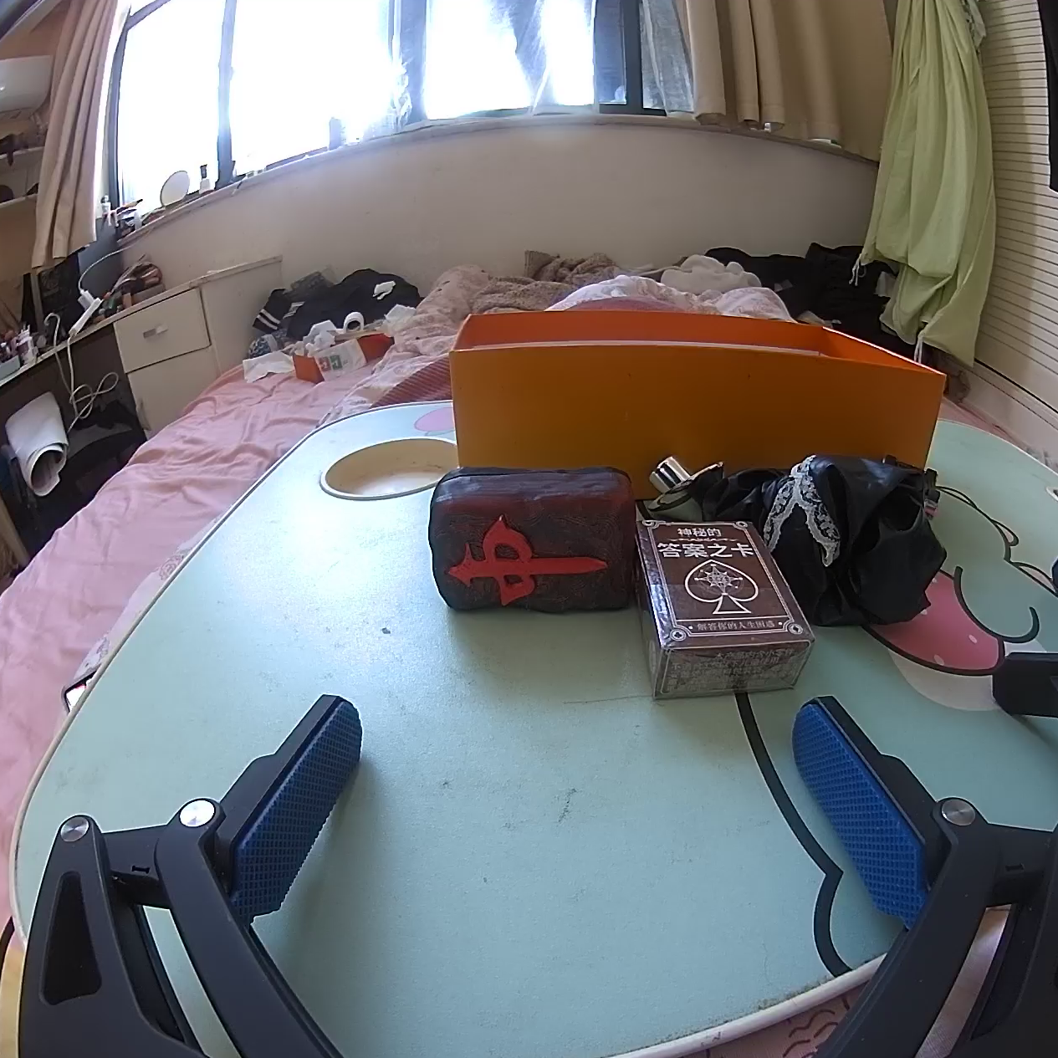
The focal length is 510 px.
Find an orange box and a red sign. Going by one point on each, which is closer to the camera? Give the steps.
Orange box: at (687, 397), depth ≈ 18.9 cm
Red sign: at (532, 539), depth ≈ 14.4 cm
Comparison: 14.4 < 18.9
Answer: red sign
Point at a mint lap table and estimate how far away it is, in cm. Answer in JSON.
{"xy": [427, 748], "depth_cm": 11.6}
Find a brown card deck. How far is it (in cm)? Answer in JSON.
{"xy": [720, 610], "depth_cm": 12.4}
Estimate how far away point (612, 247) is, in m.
1.215
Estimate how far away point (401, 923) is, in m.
0.079
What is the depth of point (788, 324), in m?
0.289
